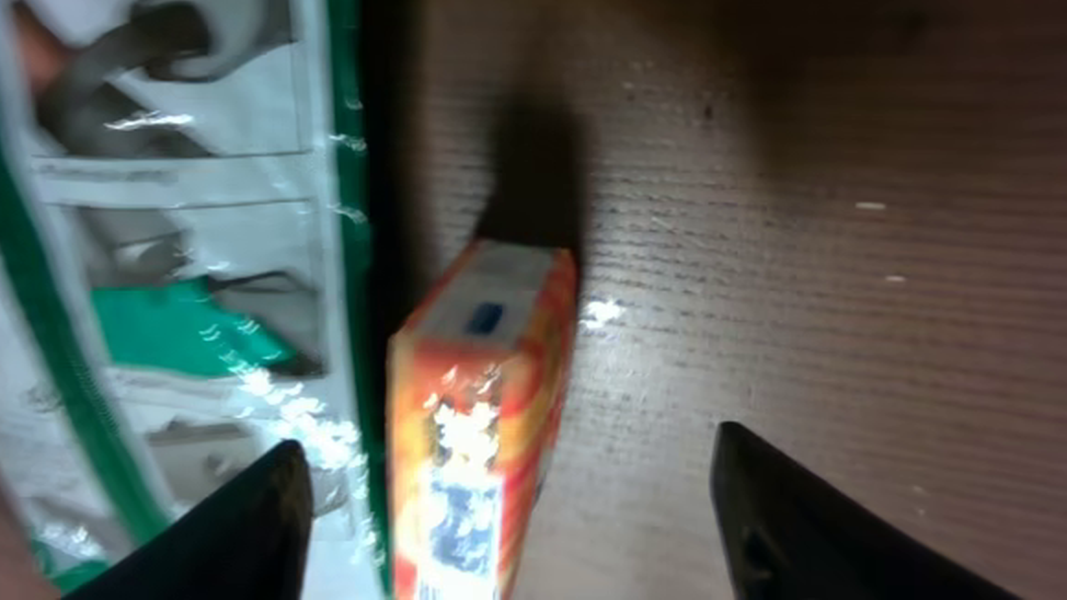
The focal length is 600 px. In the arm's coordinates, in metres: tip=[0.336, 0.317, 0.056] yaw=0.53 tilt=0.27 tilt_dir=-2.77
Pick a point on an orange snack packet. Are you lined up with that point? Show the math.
Orange snack packet: pixel (484, 339)
Going straight down, the gripper lands at: (518, 429)
Offset right in the picture ≈ -0.008 m
Offset up in the picture ≈ 0.016 m
Picture right, in the arm's axes = (cos(yaw), sin(yaw)) = (cos(0.53), sin(0.53)) = (0.863, 0.506)
Picture up, in the arm's axes = (-sin(yaw), cos(yaw)) = (-0.506, 0.863)
Move = offset right × picture right + offset up × picture up = -0.008 × (0.863, 0.506) + 0.016 × (-0.506, 0.863) = (-0.015, 0.010) m
Goal = tip + move = (0.336, 0.317) + (-0.015, 0.010) = (0.321, 0.327) m
Distance to move = √((-0.015)² + 0.010²) = 0.018 m
Lined up (within 0.02 m)? 0.018 < 0.02, so yes
